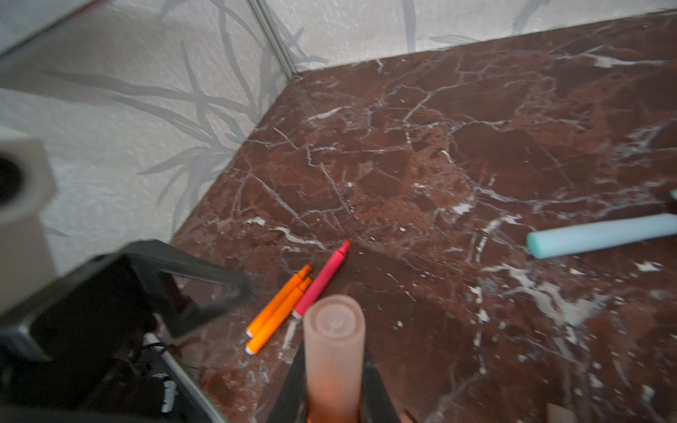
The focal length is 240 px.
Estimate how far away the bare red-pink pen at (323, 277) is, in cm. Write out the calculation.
Physical size ≈ 11.9 cm
Endpoints: (295, 316), (350, 241)
Size in the image = √((350 − 295)² + (316 − 241)²) = 93 px
Depth = focal length × physical size ÷ size in the image = 240 × 11.9 ÷ 93 = 30.7 cm
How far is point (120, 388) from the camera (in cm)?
13.5
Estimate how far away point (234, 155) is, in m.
0.62
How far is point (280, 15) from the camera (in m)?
0.66
